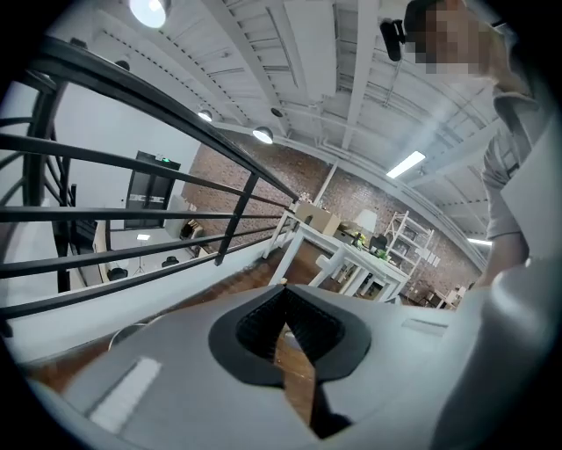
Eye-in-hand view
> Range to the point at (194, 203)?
514 centimetres.
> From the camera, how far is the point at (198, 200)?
506 centimetres.
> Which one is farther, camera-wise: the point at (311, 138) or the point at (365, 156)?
The point at (311, 138).
